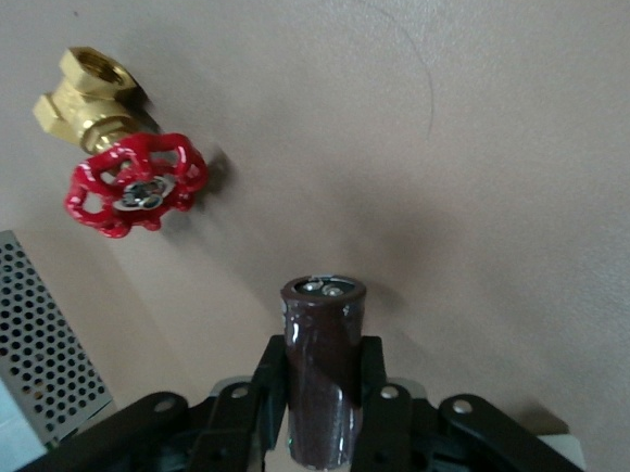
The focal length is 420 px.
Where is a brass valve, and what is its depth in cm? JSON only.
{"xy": [114, 158], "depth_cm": 14.0}
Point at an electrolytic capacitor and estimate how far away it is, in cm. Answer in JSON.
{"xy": [325, 321], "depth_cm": 13.6}
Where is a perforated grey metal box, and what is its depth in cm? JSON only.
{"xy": [45, 355], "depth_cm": 21.0}
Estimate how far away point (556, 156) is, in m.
0.147
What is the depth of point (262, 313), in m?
0.192
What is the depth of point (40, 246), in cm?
21.9
